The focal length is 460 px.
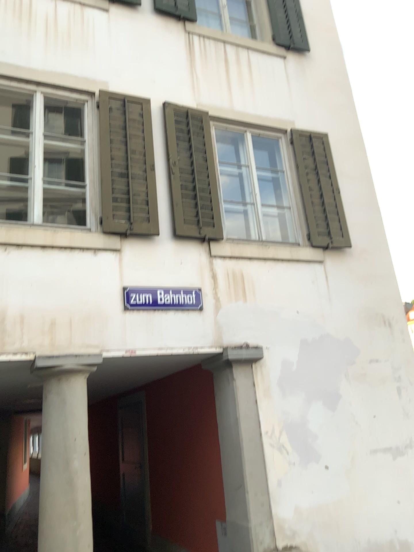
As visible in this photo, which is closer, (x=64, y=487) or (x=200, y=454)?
(x=64, y=487)

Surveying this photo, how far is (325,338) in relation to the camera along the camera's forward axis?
4797 millimetres

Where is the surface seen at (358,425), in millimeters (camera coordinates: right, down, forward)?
(1503, 1505, 4613)

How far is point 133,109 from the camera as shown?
468 centimetres

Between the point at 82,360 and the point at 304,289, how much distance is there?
242 cm

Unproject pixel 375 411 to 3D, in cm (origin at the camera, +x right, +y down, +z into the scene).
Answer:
(173, 142, 475)

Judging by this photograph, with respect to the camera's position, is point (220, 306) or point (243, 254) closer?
point (220, 306)

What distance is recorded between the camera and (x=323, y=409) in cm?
450

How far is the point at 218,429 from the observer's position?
4.53 metres

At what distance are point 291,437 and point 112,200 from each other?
2744mm

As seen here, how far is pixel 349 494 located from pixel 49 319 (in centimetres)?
316

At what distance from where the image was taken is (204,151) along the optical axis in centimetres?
489

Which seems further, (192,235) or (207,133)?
(207,133)

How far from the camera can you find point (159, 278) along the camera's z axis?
167 inches

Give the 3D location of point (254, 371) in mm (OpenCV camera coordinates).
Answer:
(434, 897, 4285)

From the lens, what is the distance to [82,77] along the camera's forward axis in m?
4.59

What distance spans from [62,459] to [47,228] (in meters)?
1.87

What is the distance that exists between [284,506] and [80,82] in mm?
4409

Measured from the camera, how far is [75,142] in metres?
4.50

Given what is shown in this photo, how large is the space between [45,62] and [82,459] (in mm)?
3749

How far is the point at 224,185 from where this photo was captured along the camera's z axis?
4996mm

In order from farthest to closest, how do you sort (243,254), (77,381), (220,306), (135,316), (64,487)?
(243,254)
(220,306)
(135,316)
(77,381)
(64,487)

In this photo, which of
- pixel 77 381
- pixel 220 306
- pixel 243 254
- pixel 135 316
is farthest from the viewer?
pixel 243 254
